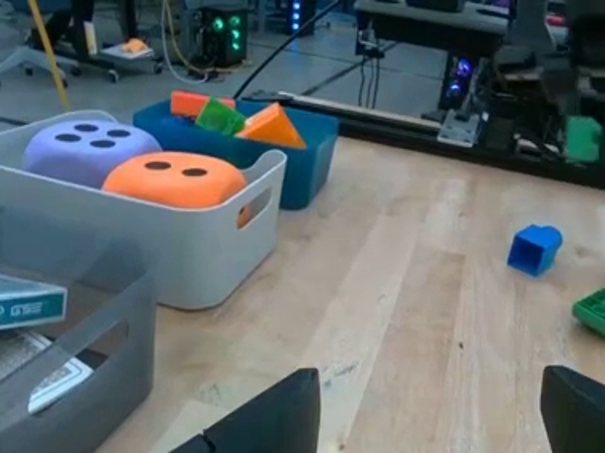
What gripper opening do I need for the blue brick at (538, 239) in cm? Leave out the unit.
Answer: 4.1
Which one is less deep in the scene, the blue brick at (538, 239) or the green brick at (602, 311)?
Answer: green brick
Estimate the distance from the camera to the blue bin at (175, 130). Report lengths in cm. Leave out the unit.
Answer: 48.3
